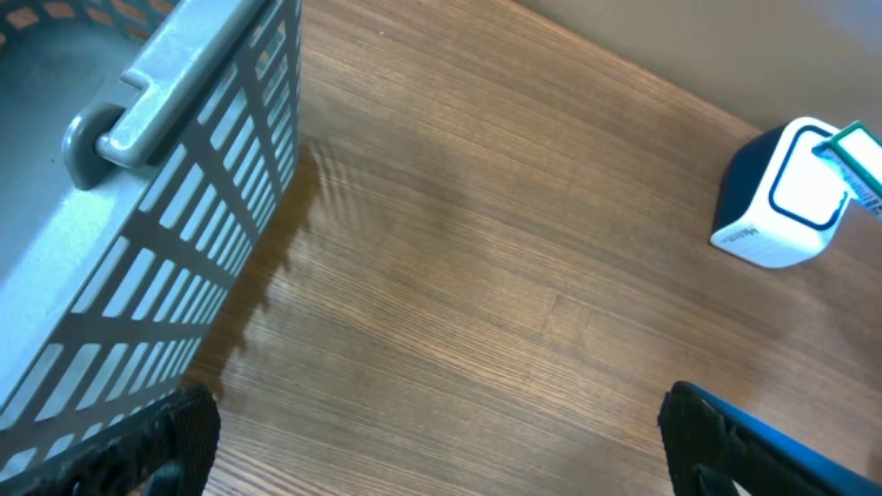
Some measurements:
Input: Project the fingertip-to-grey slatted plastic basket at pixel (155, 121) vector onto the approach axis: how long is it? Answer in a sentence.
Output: Counting only the direction the gripper points, the grey slatted plastic basket at pixel (155, 121) is ahead of the jaw tips by 38 millimeters.
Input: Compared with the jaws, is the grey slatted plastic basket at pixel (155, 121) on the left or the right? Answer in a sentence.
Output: The lateral correction needed for the grey slatted plastic basket at pixel (155, 121) is to the left.
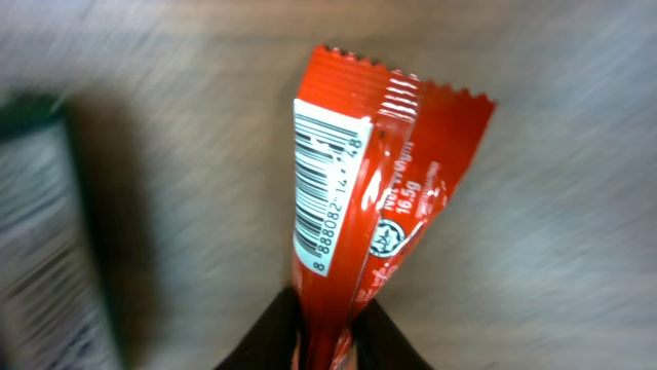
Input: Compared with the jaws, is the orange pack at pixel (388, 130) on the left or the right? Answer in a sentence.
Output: The lateral correction needed for the orange pack at pixel (388, 130) is to the right.
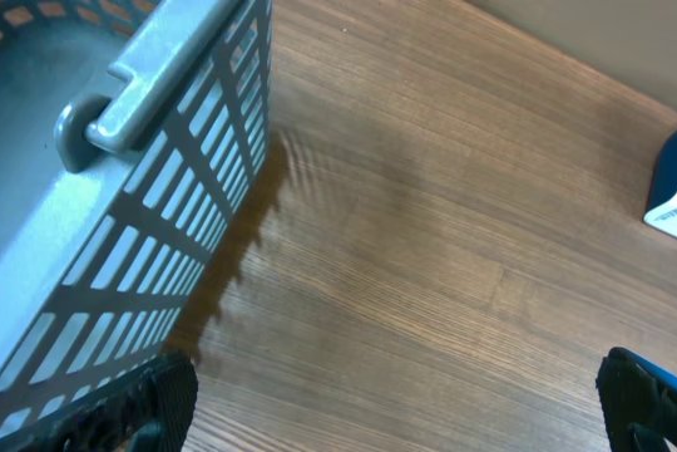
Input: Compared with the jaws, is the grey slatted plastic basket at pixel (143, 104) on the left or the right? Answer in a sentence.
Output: The lateral correction needed for the grey slatted plastic basket at pixel (143, 104) is to the left.
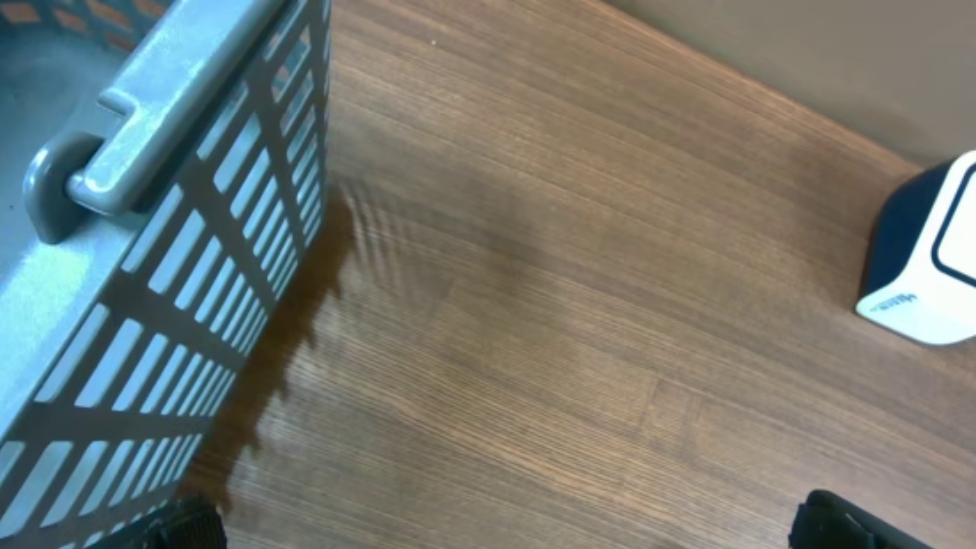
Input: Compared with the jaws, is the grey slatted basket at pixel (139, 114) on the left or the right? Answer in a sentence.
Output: The lateral correction needed for the grey slatted basket at pixel (139, 114) is to the left.
